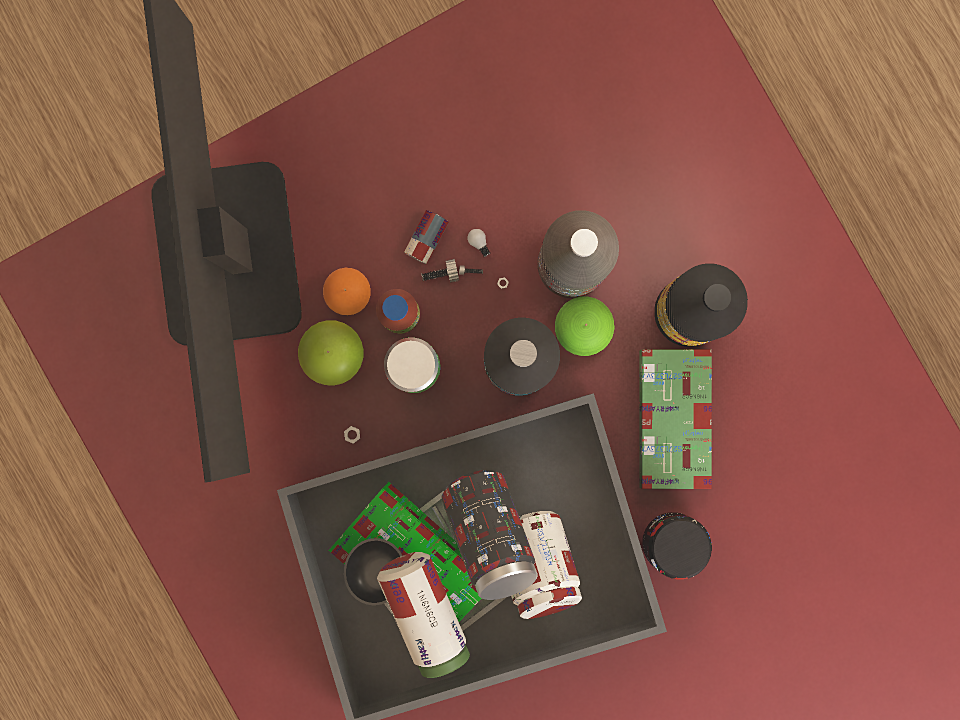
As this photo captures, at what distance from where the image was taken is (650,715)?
2517 mm

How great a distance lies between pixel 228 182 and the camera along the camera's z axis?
2.527 m

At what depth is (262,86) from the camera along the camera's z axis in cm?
333.5

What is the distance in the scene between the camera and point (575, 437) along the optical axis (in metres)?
2.524

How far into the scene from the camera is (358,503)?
99.30 inches

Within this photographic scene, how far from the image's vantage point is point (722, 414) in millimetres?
2528

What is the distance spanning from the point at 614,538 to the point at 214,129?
46.77 inches

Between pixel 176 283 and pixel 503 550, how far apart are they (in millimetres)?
557

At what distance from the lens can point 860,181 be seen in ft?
10.922

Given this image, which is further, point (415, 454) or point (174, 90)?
point (415, 454)

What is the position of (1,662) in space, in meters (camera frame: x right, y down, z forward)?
(-0.794, 0.502, 3.308)

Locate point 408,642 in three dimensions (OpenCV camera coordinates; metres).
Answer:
(-0.085, 0.337, 2.380)

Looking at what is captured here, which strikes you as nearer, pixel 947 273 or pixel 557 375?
pixel 557 375

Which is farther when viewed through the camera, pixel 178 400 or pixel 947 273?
pixel 947 273

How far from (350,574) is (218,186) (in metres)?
0.519

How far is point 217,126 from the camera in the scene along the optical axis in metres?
3.333

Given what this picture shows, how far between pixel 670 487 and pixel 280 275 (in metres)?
0.559
